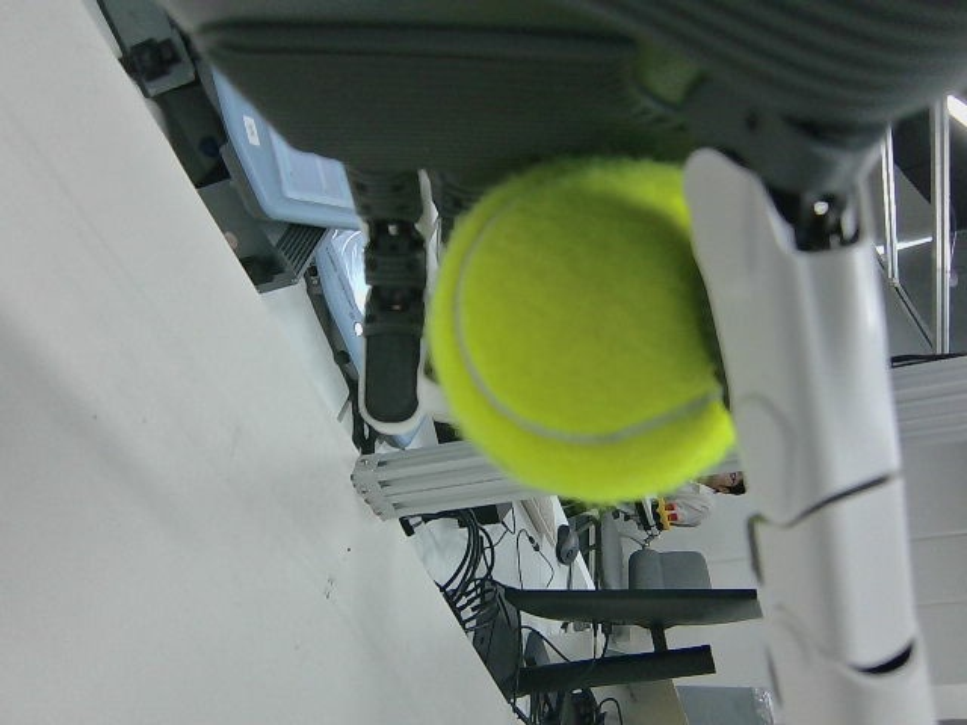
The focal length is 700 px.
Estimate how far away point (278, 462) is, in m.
0.552
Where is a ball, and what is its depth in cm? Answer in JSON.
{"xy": [571, 358], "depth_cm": 10.5}
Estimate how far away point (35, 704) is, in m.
0.332
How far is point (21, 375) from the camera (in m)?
0.351
